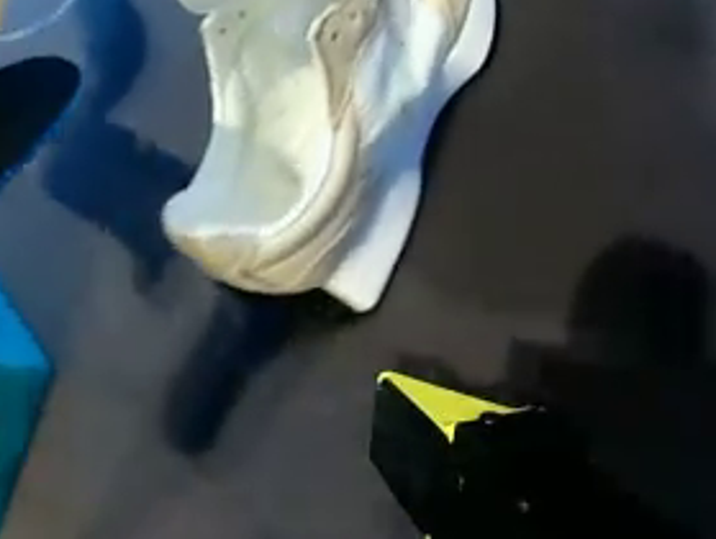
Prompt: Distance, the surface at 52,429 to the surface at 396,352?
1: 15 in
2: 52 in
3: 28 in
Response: 1

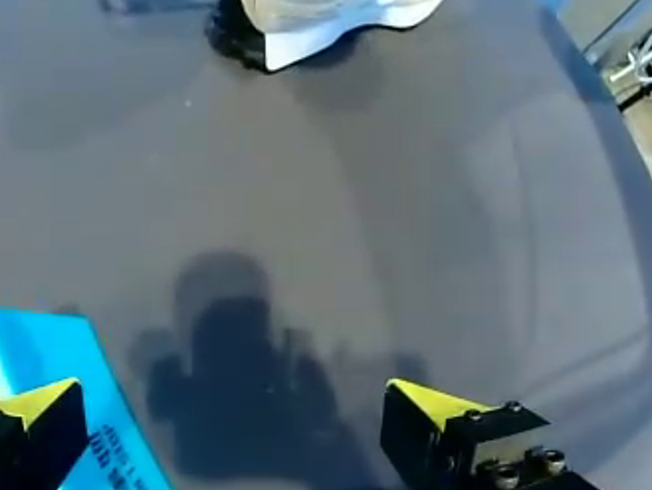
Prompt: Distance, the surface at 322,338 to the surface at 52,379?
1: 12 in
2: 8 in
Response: 2

